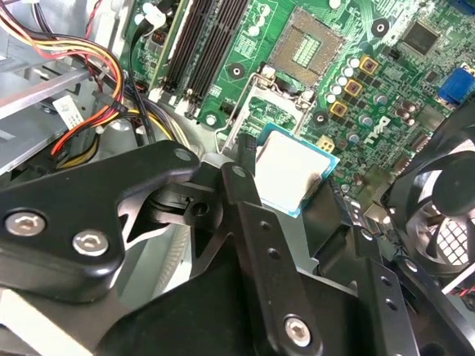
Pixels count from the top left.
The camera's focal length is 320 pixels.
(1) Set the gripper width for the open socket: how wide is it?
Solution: 1.7 inches
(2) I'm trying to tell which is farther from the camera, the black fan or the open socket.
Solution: The open socket
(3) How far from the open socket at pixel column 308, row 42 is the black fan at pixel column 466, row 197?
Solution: 5.7 inches
